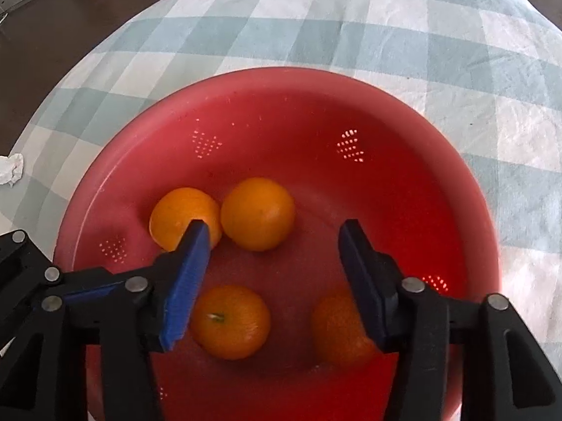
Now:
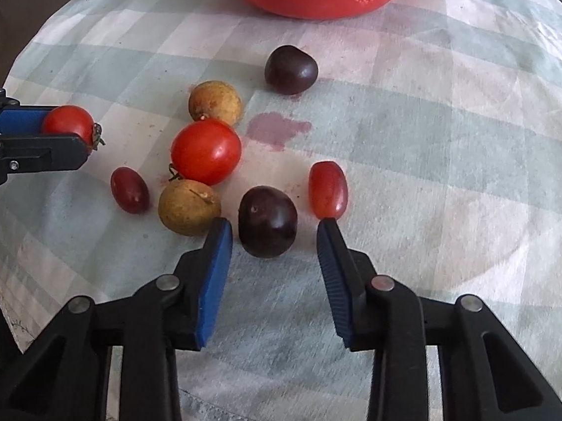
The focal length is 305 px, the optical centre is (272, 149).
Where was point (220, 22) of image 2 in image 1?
hidden
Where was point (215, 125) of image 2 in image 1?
out of view
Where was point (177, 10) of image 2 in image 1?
hidden
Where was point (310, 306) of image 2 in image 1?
out of view
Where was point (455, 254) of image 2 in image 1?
out of view
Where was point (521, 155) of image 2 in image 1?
out of view
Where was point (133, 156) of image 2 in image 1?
out of view
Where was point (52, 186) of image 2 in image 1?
out of view
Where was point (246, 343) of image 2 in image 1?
out of view
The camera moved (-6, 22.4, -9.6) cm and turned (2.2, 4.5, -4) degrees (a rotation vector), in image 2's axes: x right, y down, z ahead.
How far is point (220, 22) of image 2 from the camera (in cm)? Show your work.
Same point in image 1: hidden, so can't triangulate
Estimated depth ≈ 22.9 cm
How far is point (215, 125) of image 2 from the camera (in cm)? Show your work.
Same point in image 1: out of view, so can't triangulate
Estimated depth ≈ 14.0 cm
